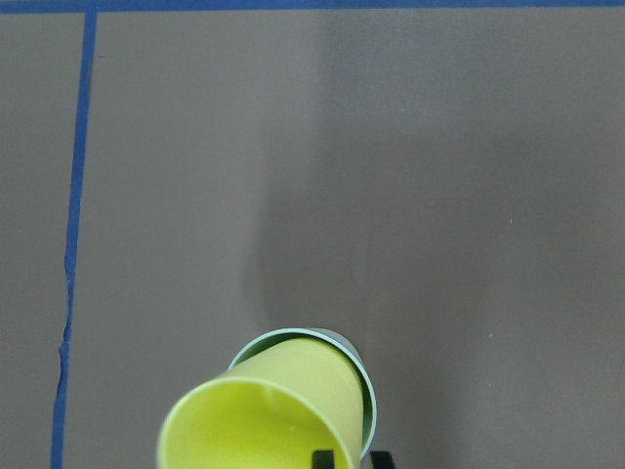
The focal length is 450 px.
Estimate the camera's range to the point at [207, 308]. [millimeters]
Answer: Somewhere near 319 mm.
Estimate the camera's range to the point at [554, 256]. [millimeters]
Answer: Somewhere near 282 mm.
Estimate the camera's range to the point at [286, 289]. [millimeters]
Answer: Somewhere near 310 mm.
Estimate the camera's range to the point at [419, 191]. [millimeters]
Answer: Somewhere near 295 mm.
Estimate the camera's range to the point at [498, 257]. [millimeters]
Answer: Somewhere near 287 mm.
